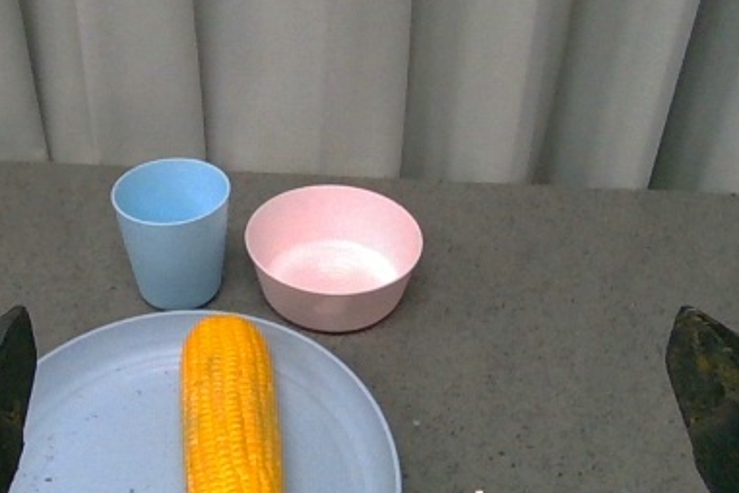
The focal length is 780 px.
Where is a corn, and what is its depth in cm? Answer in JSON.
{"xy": [229, 424], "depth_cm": 38.8}
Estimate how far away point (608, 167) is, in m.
0.676
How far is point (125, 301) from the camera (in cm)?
54.1
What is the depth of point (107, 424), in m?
0.443
